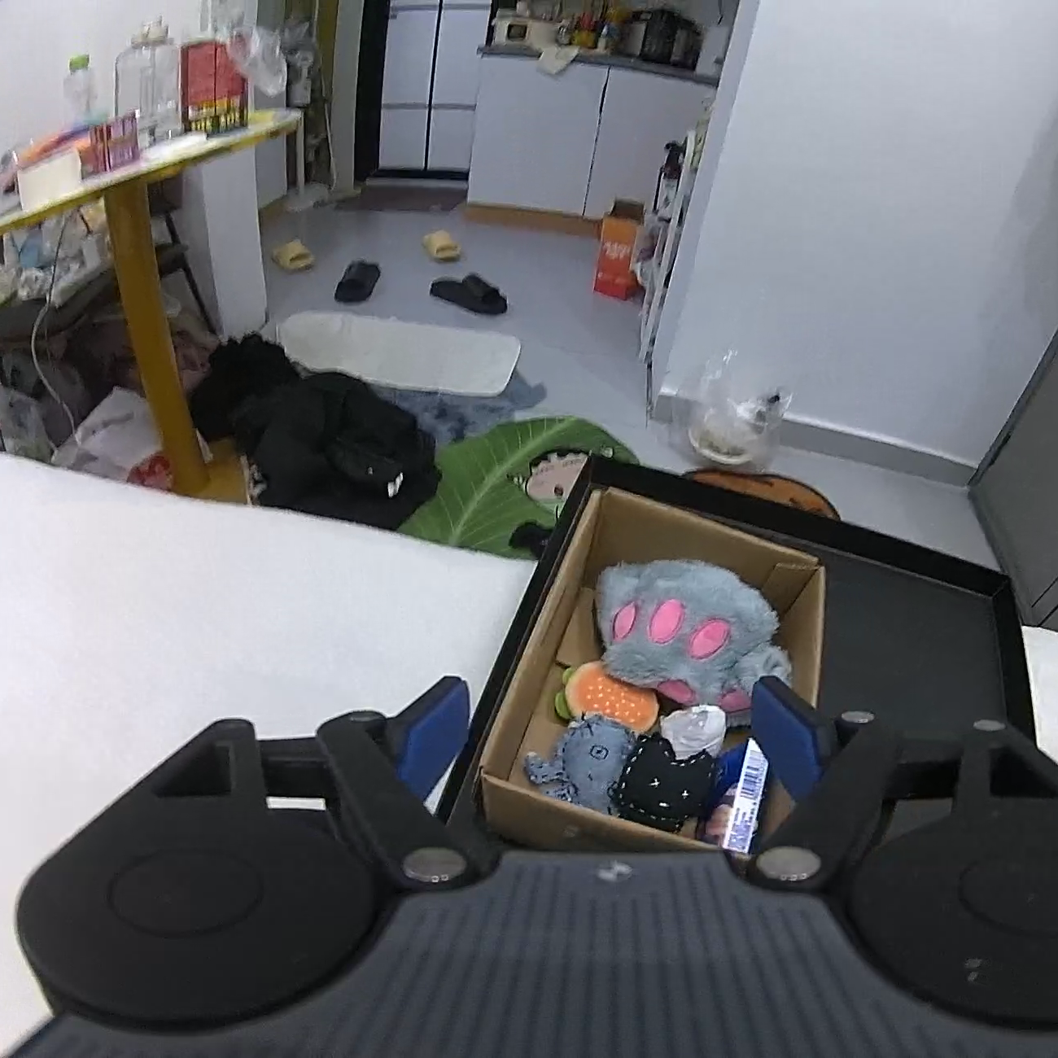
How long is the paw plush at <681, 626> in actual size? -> 13.0 centimetres
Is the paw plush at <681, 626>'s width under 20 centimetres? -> Yep
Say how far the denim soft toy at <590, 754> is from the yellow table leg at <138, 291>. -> 92.3 centimetres
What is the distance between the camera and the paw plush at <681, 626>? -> 34.9 centimetres
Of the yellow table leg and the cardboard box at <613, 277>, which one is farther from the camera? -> The cardboard box
